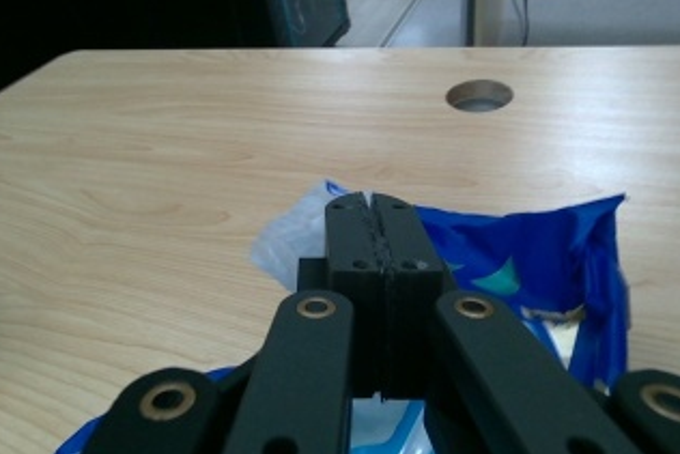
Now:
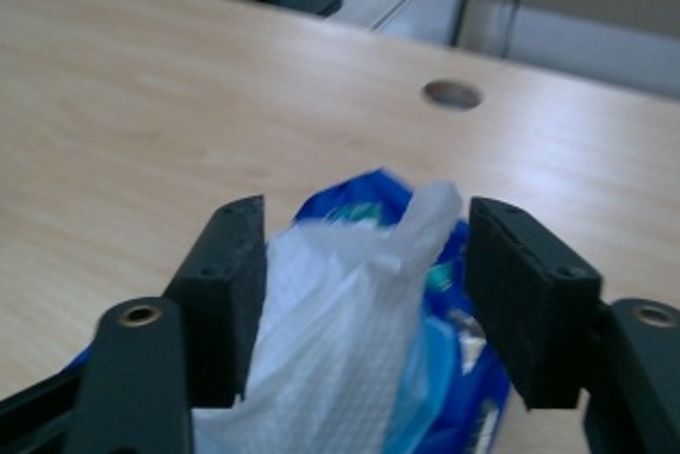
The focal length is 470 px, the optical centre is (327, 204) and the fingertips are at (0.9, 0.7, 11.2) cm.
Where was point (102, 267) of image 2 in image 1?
[139, 366]
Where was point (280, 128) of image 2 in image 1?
[301, 171]
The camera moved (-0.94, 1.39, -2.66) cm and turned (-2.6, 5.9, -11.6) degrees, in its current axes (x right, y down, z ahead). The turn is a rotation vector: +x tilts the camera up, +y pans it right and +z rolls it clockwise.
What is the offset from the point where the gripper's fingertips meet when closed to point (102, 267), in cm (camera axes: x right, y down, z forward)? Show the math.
In image 1: (139, 366)
Lens distortion: small
Without the rotation = (139, 366) rotated by (2.6, -5.9, 11.6) degrees = (55, 303)
Parallax in x = 55 - 102 = -47 px
Pixels from centre = 55 - 327 = -272 px
Depth = (focal length * move right - pixels from centre * move ahead) / parallax = (470 * (-0.94) - (-272) * (-2.66)) / (-47) = (-441.8 - 723.52) / (-47) = -1165.32 / (-47) = 24.8 cm
Right of the camera = (x - centre x) * depth / focal length = (102 - 327) * 24.8 / 470 = -11.9 cm
Down from the camera = (y - centre y) * depth / focal length = (267 - 204) * 24.8 / 470 = 3.3 cm
From the fingertips = (right, down, depth) - fingertips = (-11.9, 3.3, 24.8) - (0.9, 0.7, 11.2) = (-12.8, 2.6, 13.6) cm
Between the fingers? no
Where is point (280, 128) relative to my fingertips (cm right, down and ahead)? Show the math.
In image 1: (301, 171)
Lens distortion: small
Without the rotation = (301, 171) rotated by (2.6, -5.9, 11.6) degrees = (262, 140)
Parallax in x = 262 - 280 = -18 px
Pixels from centre = 262 - 327 = -65 px
Depth = (focal length * move right - pixels from centre * move ahead) / parallax = (470 * (-0.94) - (-65) * (-2.66)) / (-18) = (-441.8 - 172.9) / (-18) = -614.7 / (-18) = 34.2 cm
Right of the camera = (x - centre x) * depth / focal length = (280 - 327) * 34.2 / 470 = -3.4 cm
Down from the camera = (y - centre y) * depth / focal length = (128 - 204) * 34.2 / 470 = -5.5 cm
From the fingertips = (right, down, depth) - fingertips = (-3.4, -5.5, 34.2) - (0.9, 0.7, 11.2) = (-4.3, -6.2, 23.0) cm
Between the fingers? no
